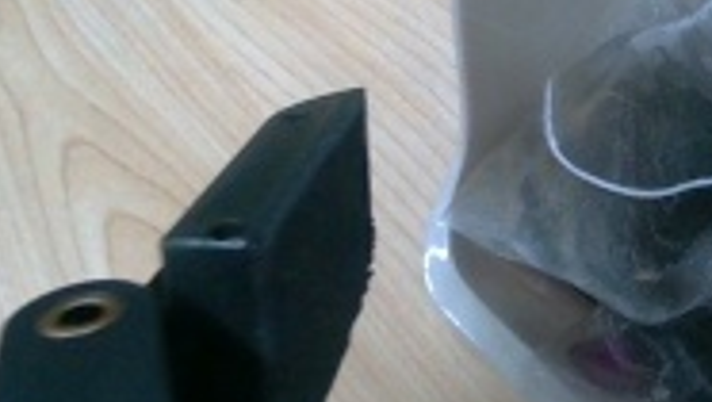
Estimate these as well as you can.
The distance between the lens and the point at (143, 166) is 23.1 cm.
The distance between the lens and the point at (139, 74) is 24.8 cm.
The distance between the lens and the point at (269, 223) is 7.5 cm.
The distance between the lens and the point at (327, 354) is 8.9 cm.
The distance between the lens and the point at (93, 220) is 22.5 cm.
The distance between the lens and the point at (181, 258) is 7.4 cm.
